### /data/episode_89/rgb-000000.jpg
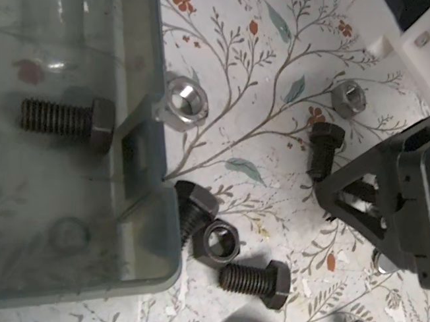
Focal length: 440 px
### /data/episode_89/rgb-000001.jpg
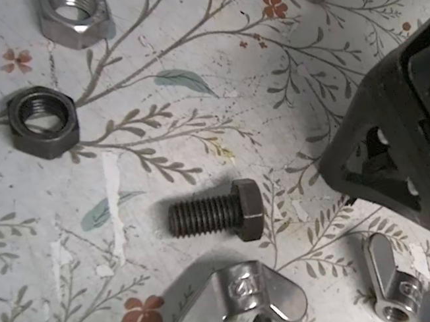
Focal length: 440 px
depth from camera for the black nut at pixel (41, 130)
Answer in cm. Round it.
19

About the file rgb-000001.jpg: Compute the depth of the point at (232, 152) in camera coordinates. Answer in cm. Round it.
20

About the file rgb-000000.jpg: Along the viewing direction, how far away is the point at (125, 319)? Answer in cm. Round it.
21

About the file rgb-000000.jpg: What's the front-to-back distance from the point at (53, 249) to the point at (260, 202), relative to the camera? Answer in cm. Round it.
5

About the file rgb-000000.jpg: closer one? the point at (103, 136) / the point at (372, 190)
point at (103, 136)

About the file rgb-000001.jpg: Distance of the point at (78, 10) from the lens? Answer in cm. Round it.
21

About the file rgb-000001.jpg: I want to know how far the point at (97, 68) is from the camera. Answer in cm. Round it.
20

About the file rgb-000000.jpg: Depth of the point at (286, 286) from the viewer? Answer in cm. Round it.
22

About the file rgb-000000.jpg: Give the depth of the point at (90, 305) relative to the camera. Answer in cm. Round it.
20

